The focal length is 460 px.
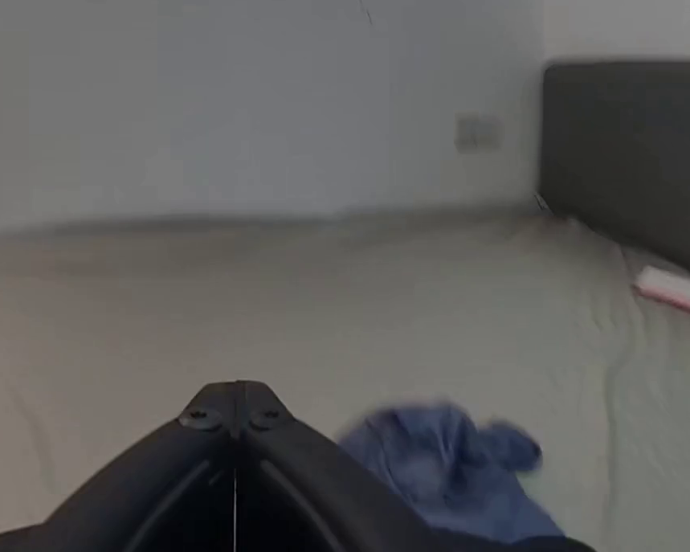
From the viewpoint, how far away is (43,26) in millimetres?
993

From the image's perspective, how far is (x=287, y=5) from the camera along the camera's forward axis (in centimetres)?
117.1

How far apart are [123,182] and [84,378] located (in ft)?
2.683

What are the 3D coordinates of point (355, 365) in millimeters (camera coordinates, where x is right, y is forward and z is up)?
(19, 723, -141)

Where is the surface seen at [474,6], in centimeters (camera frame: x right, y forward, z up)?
(47.6, 131.5, 85.8)

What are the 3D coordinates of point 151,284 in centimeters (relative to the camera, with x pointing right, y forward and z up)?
(-42.6, 95.4, -2.7)

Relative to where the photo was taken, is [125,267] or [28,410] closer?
[28,410]

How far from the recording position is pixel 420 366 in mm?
724

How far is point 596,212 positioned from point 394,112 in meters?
0.716

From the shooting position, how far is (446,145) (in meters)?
1.469

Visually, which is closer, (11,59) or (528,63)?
(11,59)

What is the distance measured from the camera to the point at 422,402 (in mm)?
641

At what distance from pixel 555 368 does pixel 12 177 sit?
1.516 metres

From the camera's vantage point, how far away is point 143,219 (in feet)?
4.296

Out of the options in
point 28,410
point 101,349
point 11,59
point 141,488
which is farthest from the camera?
point 11,59

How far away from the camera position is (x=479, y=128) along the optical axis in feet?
4.855

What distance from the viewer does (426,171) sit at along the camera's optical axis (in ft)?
4.876

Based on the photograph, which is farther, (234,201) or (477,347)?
(234,201)

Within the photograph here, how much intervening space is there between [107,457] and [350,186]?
1122mm

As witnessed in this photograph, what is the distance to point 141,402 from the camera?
595 millimetres

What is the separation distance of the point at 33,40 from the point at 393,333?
1286mm

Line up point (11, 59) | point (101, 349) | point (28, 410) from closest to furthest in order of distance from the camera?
1. point (28, 410)
2. point (101, 349)
3. point (11, 59)

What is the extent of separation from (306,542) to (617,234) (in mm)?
1425
